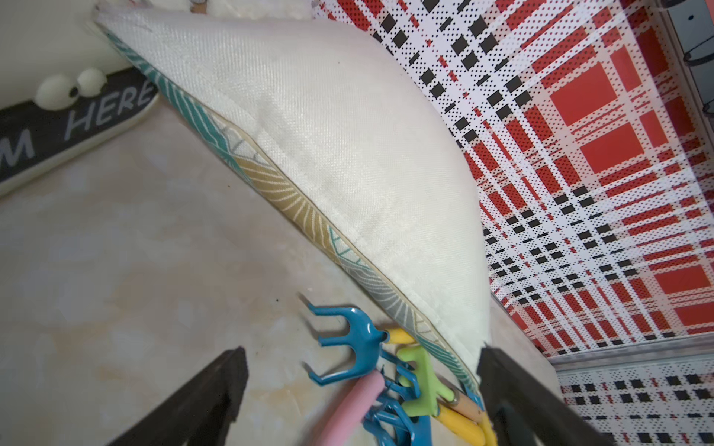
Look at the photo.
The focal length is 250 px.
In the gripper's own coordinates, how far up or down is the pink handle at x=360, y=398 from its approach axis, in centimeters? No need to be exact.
18 down

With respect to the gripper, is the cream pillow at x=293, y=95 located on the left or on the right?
left

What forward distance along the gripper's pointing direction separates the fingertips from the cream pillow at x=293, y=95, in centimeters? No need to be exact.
14

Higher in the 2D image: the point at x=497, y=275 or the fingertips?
the point at x=497, y=275

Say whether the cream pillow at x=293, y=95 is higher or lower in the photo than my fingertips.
higher

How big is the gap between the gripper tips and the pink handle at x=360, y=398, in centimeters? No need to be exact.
20

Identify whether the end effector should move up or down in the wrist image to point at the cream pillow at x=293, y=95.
up

